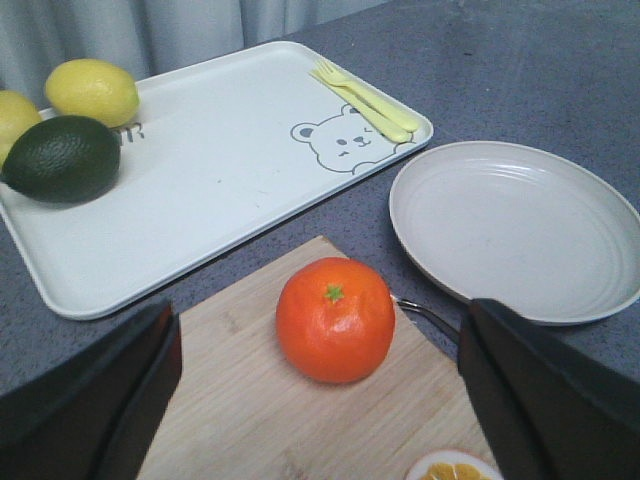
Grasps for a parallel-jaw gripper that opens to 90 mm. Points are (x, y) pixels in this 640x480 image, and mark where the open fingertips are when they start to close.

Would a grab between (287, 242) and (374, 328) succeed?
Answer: No

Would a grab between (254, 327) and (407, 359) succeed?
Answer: Yes

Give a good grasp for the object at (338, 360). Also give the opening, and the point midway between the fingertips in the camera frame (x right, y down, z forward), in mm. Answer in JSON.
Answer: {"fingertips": [[259, 317], [410, 334]], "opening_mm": 90, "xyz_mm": [8, 64, 291]}

